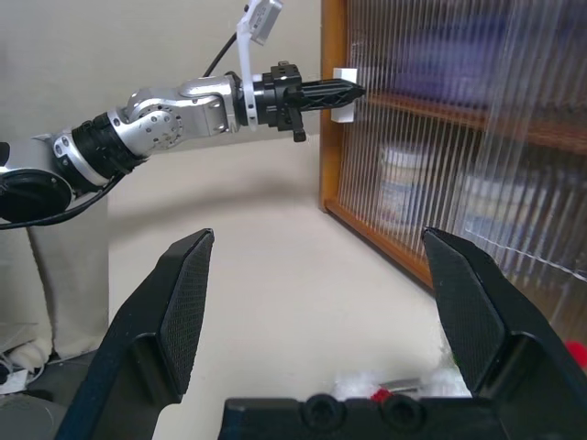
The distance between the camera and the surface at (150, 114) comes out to 338 mm.
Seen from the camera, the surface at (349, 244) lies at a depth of 408 mm.
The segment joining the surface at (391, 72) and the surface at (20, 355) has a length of 1255 mm.
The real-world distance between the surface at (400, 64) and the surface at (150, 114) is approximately 227 mm.
